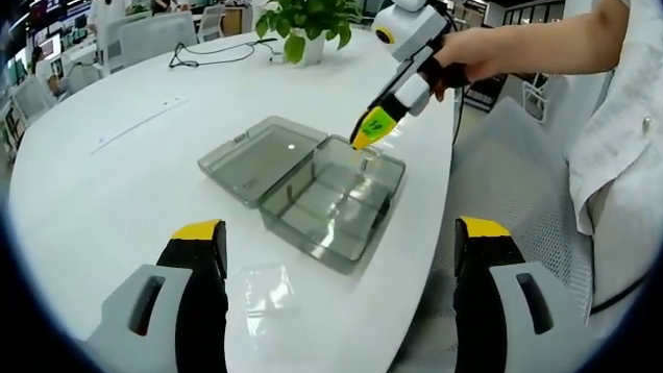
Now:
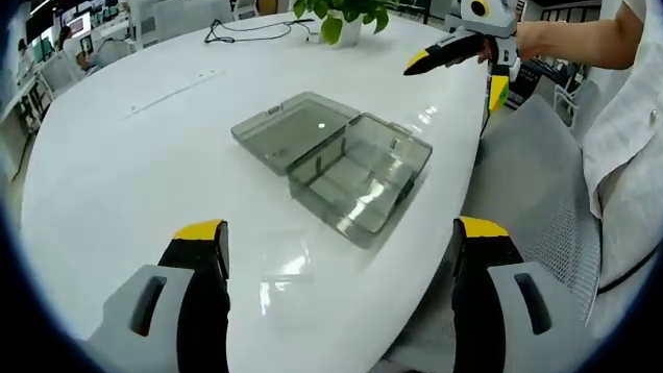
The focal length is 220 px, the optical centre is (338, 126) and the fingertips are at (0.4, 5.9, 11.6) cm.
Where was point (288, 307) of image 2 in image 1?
[278, 339]
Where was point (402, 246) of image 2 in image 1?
[384, 270]
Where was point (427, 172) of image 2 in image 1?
[402, 190]
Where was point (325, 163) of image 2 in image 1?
[296, 190]
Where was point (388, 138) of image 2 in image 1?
[358, 158]
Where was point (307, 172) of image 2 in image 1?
[278, 202]
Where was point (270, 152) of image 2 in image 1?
[239, 184]
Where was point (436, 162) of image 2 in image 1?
[410, 178]
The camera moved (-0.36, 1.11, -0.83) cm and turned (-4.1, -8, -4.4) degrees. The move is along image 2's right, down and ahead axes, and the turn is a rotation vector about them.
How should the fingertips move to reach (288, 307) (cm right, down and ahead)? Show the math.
Match in image 1: (278, 339)
Lens distortion: too large to triangulate
Depth by eye ≈ 14.3 cm
Right of the camera ≈ -4.4 cm
Down from the camera ≈ 16.3 cm
From the fingertips = (right, down, depth) - fingertips = (-4.4, 16.3, 14.3) - (0.4, 5.9, 11.6) = (-4.8, 10.4, 2.7) cm
Between the fingers? no
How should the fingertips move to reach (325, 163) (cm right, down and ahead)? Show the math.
Match in image 1: (296, 190)
Lens distortion: small
Corrected for the turn = (296, 190) rotated by (4.1, 8, 4.4) degrees = (324, 170)
Shift in y = 170 - 163 = 7 px, too small to triangulate
Depth by eye ≈ 28.2 cm
Right of the camera = (x - centre x) * depth / focal length = (325 - 338) * 28.2 / 220 = -1.7 cm
Down from the camera = (y - centre y) * depth / focal length = (163 - 126) * 28.2 / 220 = 4.7 cm
From the fingertips = (right, down, depth) - fingertips = (-1.7, 4.7, 28.2) - (0.4, 5.9, 11.6) = (-2.1, -1.2, 16.6) cm
Between the fingers? no
